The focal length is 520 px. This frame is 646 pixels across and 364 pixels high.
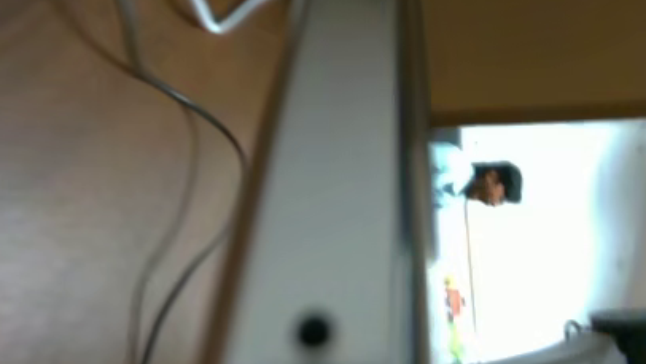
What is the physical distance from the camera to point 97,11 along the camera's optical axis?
0.30m

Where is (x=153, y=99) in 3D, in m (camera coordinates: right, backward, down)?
(-0.107, -0.341, -0.053)

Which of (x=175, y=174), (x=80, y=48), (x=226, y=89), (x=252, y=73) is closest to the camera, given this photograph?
(x=80, y=48)

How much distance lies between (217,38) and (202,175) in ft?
0.39

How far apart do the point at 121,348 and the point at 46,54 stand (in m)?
0.16

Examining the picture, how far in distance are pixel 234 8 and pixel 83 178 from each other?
0.811 feet

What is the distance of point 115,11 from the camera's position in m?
0.31

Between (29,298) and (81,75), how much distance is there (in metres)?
0.11

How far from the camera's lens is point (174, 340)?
345 mm

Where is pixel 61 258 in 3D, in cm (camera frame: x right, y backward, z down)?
(-12.3, -26.1, 3.6)

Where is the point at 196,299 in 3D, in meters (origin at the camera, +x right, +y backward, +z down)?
(-0.086, -0.375, 0.082)

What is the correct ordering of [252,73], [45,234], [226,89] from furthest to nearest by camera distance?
[252,73] → [226,89] → [45,234]

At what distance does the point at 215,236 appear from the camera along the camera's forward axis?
0.41 meters

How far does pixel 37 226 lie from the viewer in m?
0.25

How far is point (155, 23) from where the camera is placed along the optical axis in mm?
349

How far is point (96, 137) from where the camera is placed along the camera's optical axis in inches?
11.42

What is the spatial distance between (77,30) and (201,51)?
0.13 m

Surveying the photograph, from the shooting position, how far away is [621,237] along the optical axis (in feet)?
8.96

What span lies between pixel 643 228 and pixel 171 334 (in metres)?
3.00

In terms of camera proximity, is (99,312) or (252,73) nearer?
(99,312)

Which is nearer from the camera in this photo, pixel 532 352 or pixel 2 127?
pixel 2 127

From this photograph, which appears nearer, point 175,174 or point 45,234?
point 45,234

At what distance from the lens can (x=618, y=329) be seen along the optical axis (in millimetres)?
476
